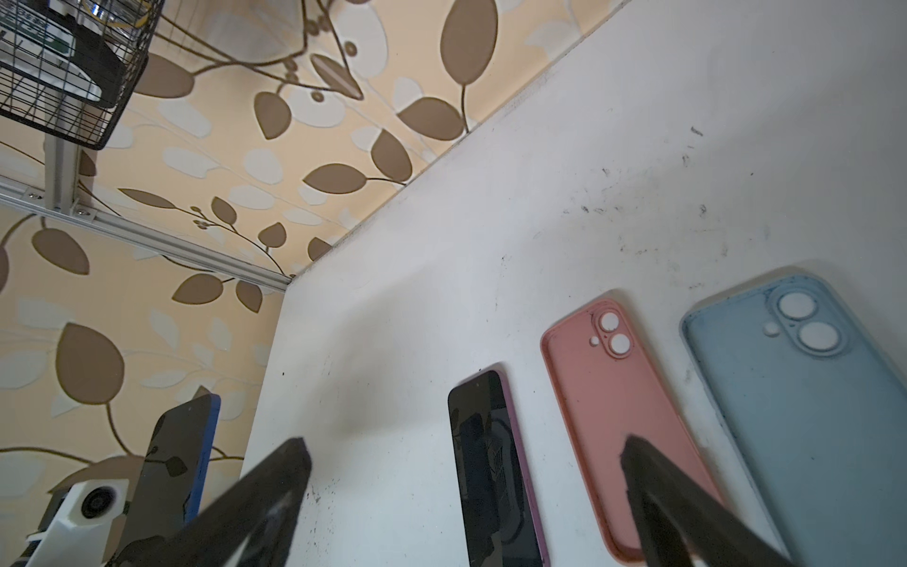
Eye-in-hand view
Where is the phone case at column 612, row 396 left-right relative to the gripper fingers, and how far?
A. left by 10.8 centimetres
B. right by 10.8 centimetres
B
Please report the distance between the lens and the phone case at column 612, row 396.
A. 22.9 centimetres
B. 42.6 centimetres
A
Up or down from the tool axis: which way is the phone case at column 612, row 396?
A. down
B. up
A
